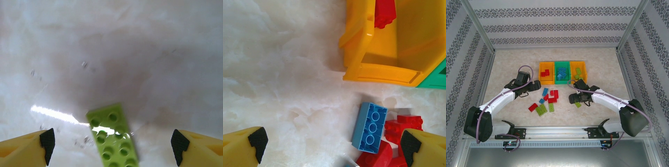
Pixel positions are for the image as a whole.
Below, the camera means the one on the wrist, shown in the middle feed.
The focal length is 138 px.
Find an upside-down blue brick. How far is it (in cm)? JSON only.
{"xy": [370, 127], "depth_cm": 19.3}
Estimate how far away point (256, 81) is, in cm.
16.4
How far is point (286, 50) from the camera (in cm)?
17.9
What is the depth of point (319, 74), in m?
0.191
